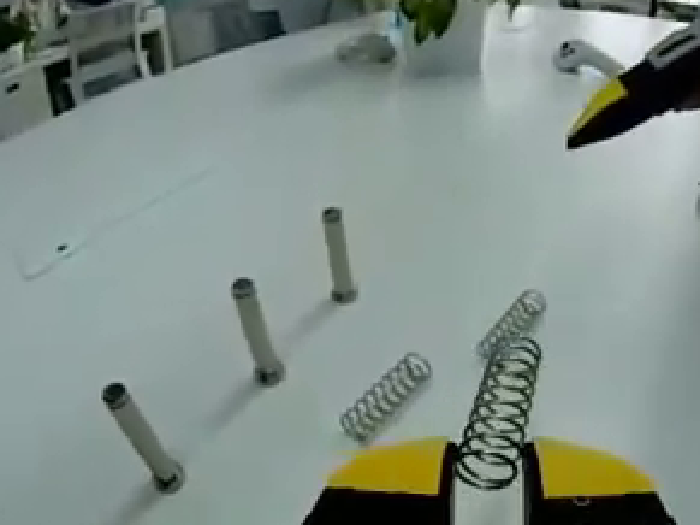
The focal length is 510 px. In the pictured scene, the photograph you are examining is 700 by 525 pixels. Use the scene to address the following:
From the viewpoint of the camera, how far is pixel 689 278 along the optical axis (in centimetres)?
27.5

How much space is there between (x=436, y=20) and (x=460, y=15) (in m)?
0.052

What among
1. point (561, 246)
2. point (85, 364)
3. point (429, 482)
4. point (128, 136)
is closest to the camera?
point (429, 482)

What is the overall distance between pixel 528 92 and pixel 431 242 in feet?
1.396

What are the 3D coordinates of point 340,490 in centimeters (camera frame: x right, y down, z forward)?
(-0.4, 4.1, 8.7)

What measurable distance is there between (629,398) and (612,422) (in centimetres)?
1.8

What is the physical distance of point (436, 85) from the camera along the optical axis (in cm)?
72.4

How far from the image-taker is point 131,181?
20.93 inches

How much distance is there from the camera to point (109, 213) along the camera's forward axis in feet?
1.542

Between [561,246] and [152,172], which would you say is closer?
[561,246]

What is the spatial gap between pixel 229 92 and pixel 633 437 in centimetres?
81.0

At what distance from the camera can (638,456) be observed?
18.5 centimetres

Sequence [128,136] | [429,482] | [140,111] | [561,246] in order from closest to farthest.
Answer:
[429,482] → [561,246] → [128,136] → [140,111]

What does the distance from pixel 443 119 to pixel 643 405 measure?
1.485 feet

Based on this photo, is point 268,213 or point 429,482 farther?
point 268,213

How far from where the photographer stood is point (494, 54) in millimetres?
920

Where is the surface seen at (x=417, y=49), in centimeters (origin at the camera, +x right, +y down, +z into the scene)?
(9.8, -34.5, 77.3)

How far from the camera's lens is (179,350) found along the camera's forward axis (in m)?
0.294

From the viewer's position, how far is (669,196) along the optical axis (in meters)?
0.366

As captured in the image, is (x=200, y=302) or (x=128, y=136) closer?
(x=200, y=302)

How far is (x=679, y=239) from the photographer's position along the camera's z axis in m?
0.312

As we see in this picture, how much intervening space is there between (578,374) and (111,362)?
0.885 ft

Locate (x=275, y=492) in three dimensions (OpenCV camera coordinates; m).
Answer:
(-0.038, 0.099, 0.207)
